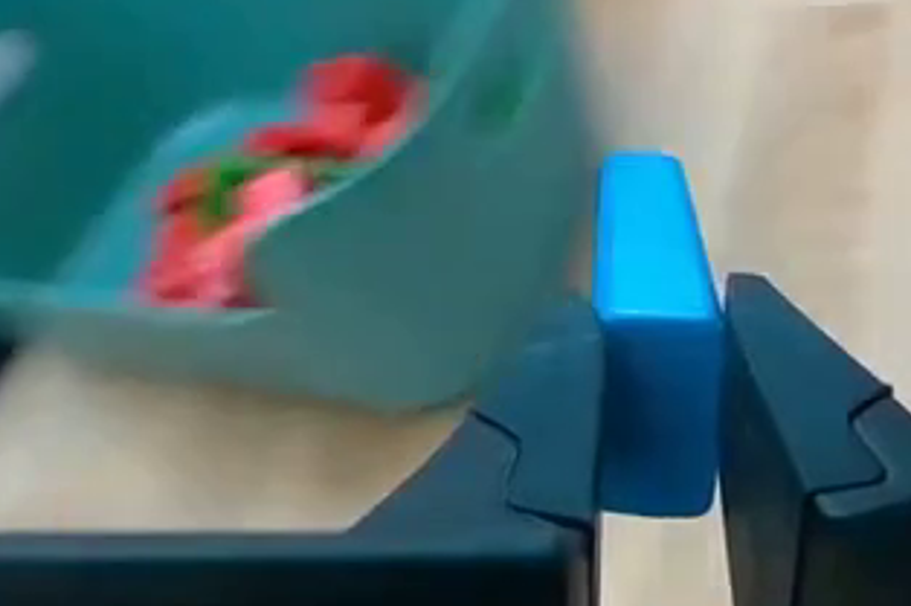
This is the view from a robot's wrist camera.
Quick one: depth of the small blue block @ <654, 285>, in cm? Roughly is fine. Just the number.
10

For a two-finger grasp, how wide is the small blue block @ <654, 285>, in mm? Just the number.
12

